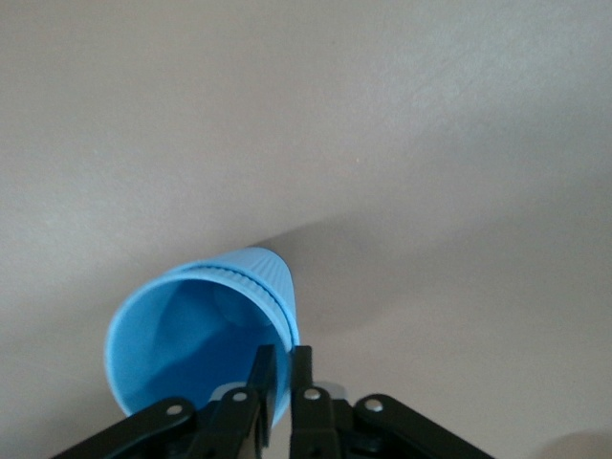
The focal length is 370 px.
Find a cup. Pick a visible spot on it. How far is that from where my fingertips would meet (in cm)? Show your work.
Where the fingertips would meet: pixel (284, 365), depth ≈ 16.4 cm
Cup: pixel (192, 345), depth ≈ 21.3 cm
Ahead = object depth - fingertip depth = 21.3 - 16.4 = 4.9 cm
Right of the fingertips ≈ -5.6 cm
Down from the fingertips ≈ 0.7 cm
Straight-line distance = √(ahead² + right² + down²) = √(4.9² + (-5.6)² + 0.7²) = 7.5 cm
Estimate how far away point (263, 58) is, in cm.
25.2
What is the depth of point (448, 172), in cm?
26.1
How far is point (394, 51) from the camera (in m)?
0.25
